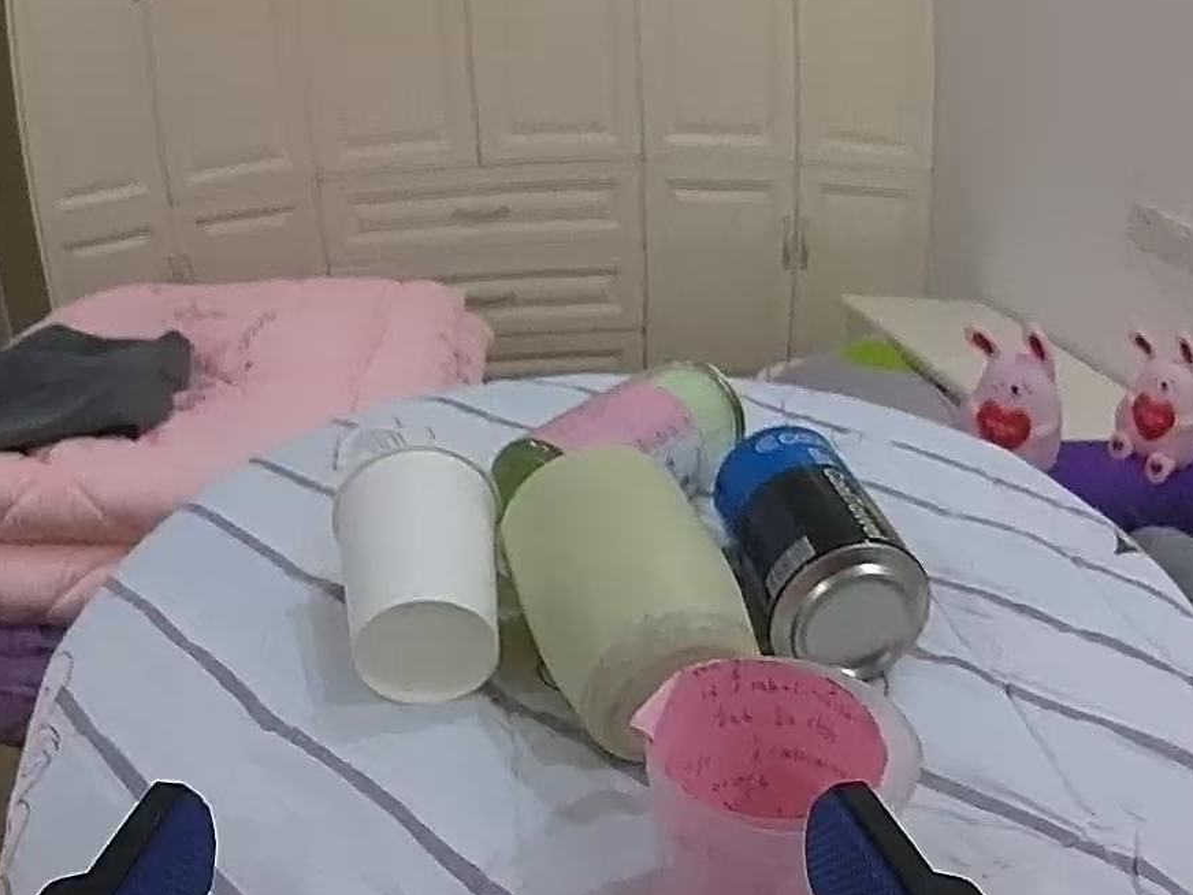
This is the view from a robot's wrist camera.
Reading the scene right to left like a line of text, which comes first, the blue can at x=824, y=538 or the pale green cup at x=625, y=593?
the blue can
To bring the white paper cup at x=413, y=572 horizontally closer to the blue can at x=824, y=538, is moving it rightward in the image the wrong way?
no
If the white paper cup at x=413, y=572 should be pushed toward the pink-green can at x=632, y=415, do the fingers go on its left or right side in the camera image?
left
